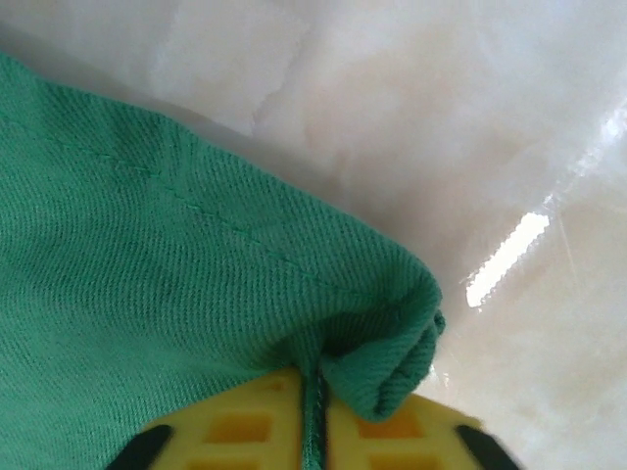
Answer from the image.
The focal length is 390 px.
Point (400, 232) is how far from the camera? 8.6cm
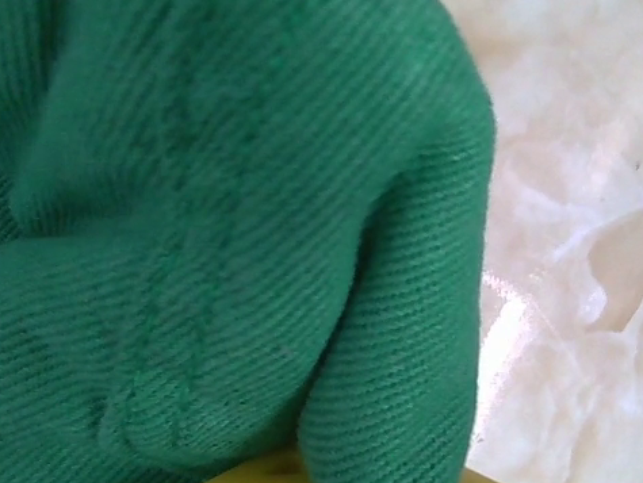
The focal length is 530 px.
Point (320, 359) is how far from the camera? 6.7cm
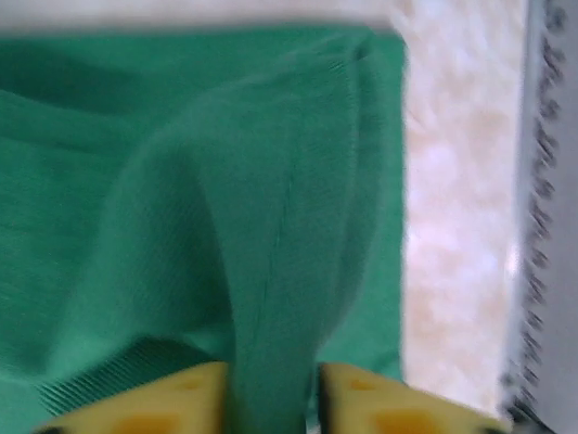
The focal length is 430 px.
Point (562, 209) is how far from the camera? 32.8cm
